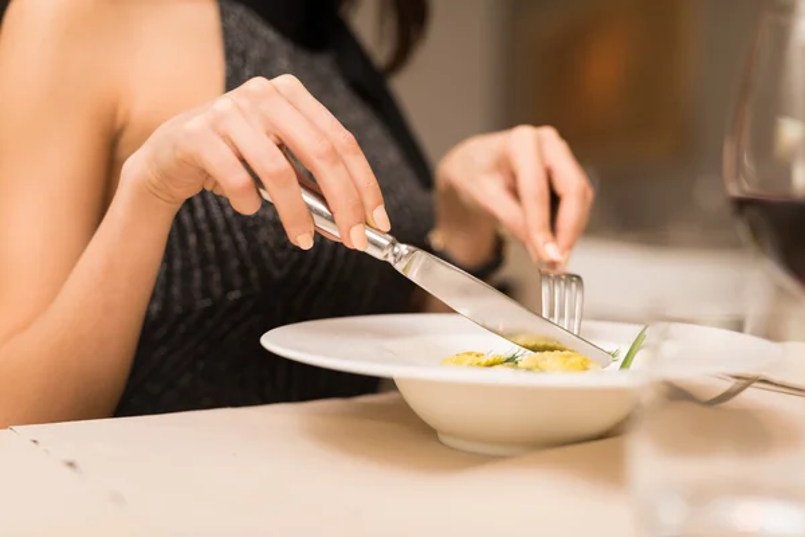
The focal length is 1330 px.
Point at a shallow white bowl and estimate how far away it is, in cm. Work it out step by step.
Pixel: (502, 391)
Edges: (264, 347), (772, 359)
Size in pixels = sqrt((772 - 264)^2 + (359 - 347)^2) = 508 px
Actual size: about 24.8 cm
Distance from the camera = focal length * actual size / size in pixels = 1330 * 24.8 / 508 = 64.9 cm
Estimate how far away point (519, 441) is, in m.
0.660
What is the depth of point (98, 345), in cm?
85.2
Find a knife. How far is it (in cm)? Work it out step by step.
Pixel: (454, 285)
Edges: (258, 185), (609, 363)
Size in pixels = sqrt((609 - 258)^2 + (363 - 185)^2) = 394 px
Actual size: about 21.0 cm
Distance from the camera = focal length * actual size / size in pixels = 1330 * 21.0 / 394 = 70.9 cm
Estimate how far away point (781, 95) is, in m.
0.633
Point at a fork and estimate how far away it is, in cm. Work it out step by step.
Pixel: (562, 298)
Edges: (553, 270), (576, 334)
Size in pixels = sqrt((576 - 553)^2 + (334 - 270)^2) = 68 px
Actual size: about 4.1 cm
Distance from the camera = focal length * actual size / size in pixels = 1330 * 4.1 / 68 = 80.2 cm
